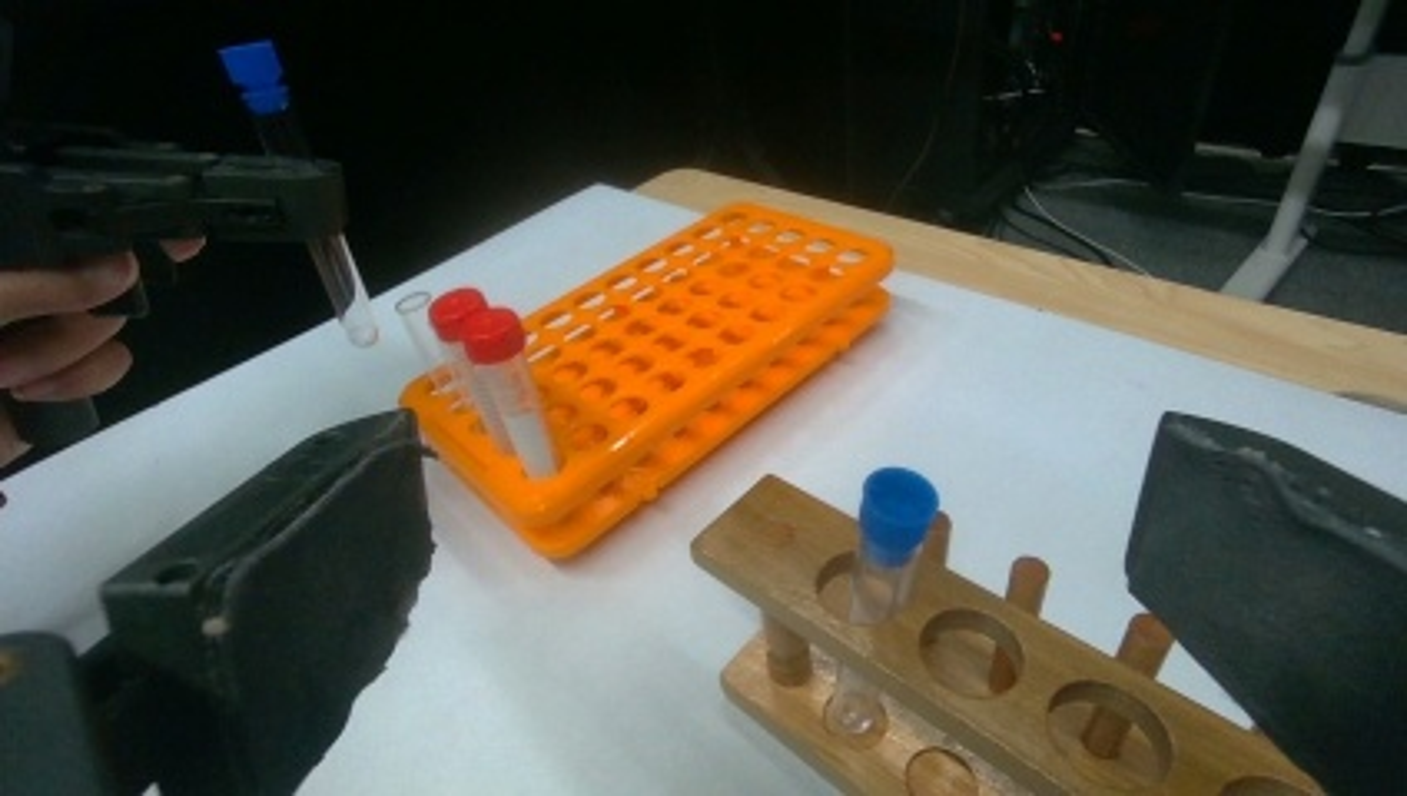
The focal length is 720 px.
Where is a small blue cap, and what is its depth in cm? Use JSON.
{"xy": [900, 495], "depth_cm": 15.7}
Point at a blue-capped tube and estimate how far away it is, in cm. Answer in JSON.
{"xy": [250, 58], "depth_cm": 23.6}
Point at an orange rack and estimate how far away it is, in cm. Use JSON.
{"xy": [681, 339], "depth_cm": 34.8}
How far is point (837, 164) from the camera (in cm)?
159.5
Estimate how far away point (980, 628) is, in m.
0.174
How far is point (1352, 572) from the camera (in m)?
0.061
